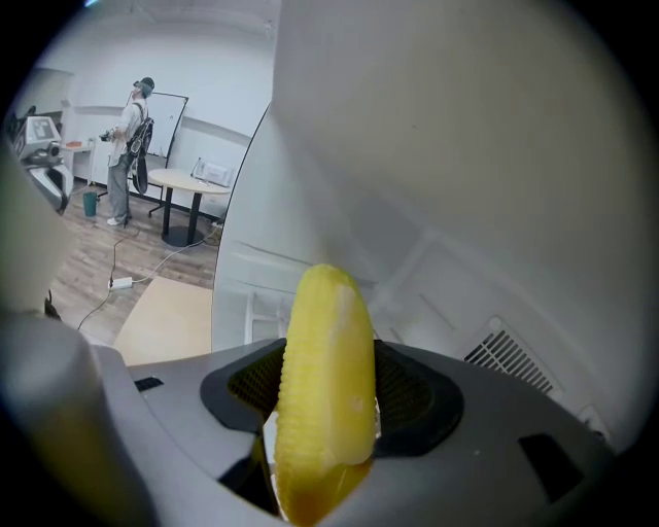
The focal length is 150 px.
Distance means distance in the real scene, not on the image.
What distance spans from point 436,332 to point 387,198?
142mm

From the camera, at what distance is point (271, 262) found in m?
0.14

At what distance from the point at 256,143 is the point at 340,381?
154mm

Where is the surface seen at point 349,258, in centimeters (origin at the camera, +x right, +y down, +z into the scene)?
(2.0, -0.5, 16.1)

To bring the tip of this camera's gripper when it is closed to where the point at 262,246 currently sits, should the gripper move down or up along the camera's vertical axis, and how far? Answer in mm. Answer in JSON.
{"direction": "up", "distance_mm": 68}

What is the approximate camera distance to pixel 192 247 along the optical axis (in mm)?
1529

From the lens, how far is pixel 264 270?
0.457ft

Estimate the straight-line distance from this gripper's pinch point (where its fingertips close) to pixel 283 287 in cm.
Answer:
7.1

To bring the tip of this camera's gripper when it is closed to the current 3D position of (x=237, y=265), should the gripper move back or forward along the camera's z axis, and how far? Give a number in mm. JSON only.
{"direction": "forward", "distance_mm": 23}

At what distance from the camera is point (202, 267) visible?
139.6cm

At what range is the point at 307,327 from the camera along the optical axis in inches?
3.19

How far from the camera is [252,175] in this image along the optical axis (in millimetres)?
97

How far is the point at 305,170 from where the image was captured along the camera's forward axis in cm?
10.2

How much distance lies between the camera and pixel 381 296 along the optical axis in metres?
0.20

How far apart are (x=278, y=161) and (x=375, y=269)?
0.476 ft

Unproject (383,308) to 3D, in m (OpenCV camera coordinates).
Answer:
(0.071, 0.060, 0.198)

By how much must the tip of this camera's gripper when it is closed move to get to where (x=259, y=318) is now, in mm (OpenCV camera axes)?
(-54, -6, 17)

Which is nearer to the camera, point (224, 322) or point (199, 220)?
point (224, 322)

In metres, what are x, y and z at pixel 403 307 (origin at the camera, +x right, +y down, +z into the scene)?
(0.088, 0.053, 0.177)

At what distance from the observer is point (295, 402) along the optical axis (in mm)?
60

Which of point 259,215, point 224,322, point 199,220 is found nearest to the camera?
point 259,215

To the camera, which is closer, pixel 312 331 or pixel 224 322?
pixel 312 331

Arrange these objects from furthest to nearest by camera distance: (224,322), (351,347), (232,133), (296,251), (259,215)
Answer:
(232,133) → (224,322) → (296,251) → (259,215) → (351,347)

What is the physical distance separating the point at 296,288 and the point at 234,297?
67mm

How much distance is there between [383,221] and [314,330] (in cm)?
11.1

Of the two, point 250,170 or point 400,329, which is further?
point 400,329

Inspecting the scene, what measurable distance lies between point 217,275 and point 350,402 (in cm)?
14.8
